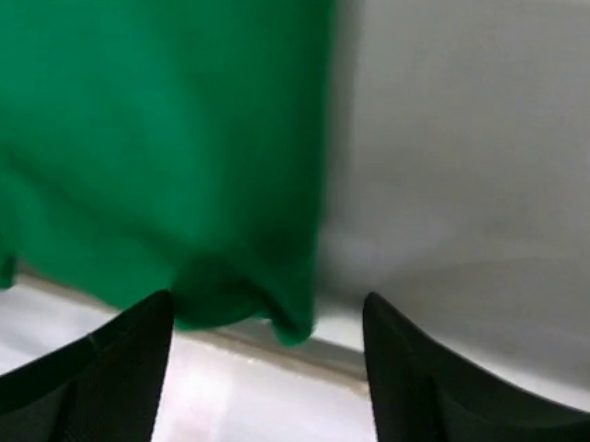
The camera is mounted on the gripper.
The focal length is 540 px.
- How far does the spot at [44, 416] lie from the point of view of this shot? Don't use digits.
- Seventy millimetres.
- Which would the camera see as farther away: the spot at [275, 371] or the spot at [251, 163]?
- The spot at [275, 371].
- Now find how far the spot at [423, 32] is from the spot at [481, 398]. Don't use digits.
- Fifty-five millimetres.
- what depth is the spot at [423, 32] at
Don't use digits.
- Eighty-three millimetres.
- What distance separates the spot at [334, 15] from the spot at [251, 163]? Don't use digits.
- Thirty-six millimetres.
- Please tell me the depth of the spot at [481, 398] as seen from the camera. Don't use digits.
- Seventy-seven millimetres.
- how far is it the spot at [219, 75] to the spot at [44, 416]
Don't use digits.
- Sixty-one millimetres.
